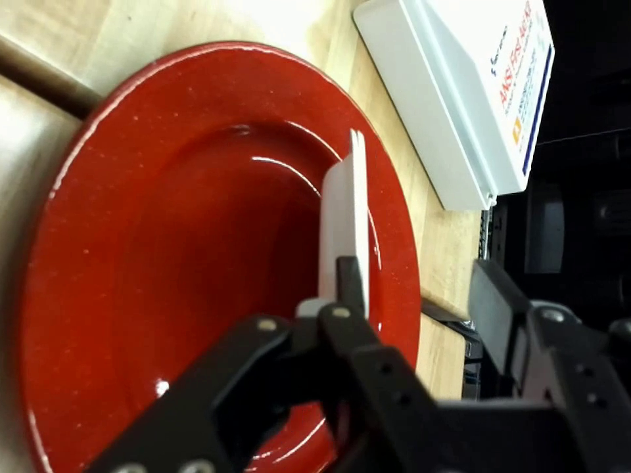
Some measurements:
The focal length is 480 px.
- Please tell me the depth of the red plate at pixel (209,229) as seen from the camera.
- It's 0.228 m away.
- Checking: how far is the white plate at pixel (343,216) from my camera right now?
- Approximately 0.189 m.
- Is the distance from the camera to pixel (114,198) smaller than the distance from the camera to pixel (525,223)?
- yes
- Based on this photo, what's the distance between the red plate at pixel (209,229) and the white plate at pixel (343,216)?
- Around 0.072 m.
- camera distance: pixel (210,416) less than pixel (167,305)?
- yes
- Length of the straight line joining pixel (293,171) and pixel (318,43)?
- 0.096 m or so.
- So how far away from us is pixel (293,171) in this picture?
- 0.274 m from the camera.
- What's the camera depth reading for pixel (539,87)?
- Depth: 0.471 m.
